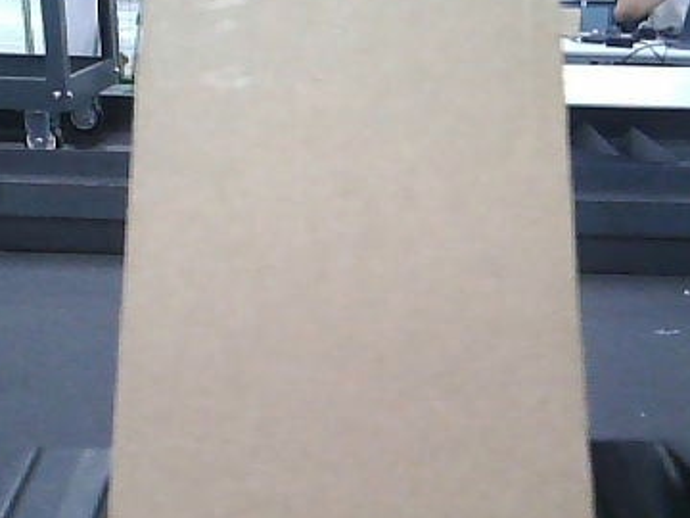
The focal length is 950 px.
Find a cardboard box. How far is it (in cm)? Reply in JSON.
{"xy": [347, 202], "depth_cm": 9.4}
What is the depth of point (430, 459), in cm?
9.0
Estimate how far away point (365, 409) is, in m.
0.09
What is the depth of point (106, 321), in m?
0.85
